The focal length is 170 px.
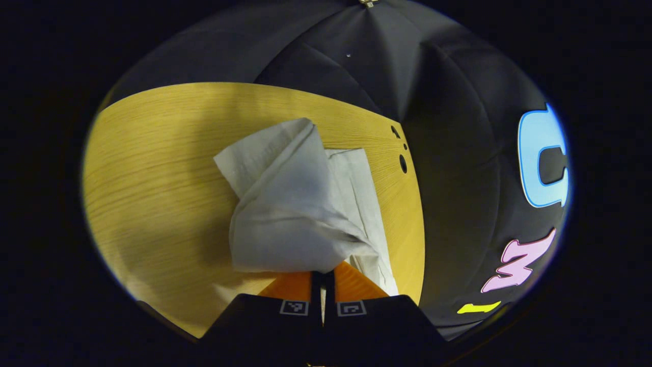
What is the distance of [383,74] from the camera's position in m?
0.35

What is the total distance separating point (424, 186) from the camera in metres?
0.46

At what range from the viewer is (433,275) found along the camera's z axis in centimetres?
44.0

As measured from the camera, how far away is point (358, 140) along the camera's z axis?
24.7 cm

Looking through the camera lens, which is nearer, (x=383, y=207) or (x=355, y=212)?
(x=355, y=212)

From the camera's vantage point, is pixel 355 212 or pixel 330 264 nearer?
pixel 330 264

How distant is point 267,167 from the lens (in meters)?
0.13

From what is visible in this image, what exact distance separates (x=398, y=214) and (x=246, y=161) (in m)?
0.30

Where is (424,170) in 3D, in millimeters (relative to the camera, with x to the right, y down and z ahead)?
(311, -54, 444)

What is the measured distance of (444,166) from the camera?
376mm

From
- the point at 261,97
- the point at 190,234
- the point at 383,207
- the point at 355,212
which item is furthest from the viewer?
the point at 383,207

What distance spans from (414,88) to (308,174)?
48.1cm

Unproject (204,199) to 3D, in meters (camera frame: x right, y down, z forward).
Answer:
(-0.092, 0.011, 0.098)

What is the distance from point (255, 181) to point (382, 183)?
218 mm

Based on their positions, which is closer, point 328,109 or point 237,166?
point 237,166

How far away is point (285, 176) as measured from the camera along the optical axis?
0.13 m

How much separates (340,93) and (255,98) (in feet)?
1.14

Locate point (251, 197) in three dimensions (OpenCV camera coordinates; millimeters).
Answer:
(-57, 10, 117)

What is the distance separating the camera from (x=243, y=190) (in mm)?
116

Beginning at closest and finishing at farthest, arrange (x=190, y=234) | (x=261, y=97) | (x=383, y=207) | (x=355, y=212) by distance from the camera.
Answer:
(x=190, y=234), (x=261, y=97), (x=355, y=212), (x=383, y=207)

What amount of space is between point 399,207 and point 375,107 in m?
0.37

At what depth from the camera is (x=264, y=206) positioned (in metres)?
0.12

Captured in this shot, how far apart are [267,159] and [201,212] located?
2.84 inches
